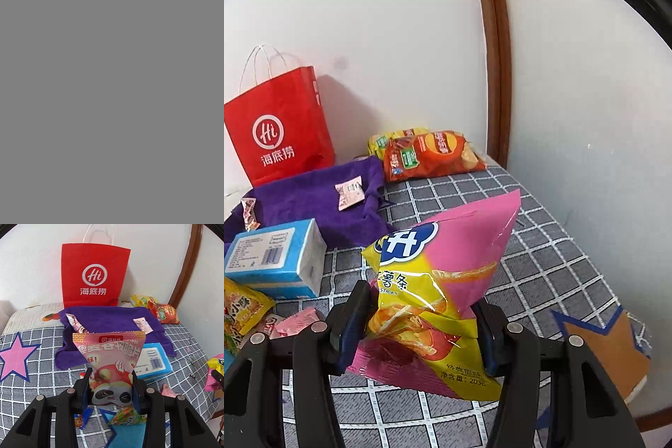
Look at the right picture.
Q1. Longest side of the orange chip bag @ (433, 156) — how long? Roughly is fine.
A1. Approximately 18 cm.

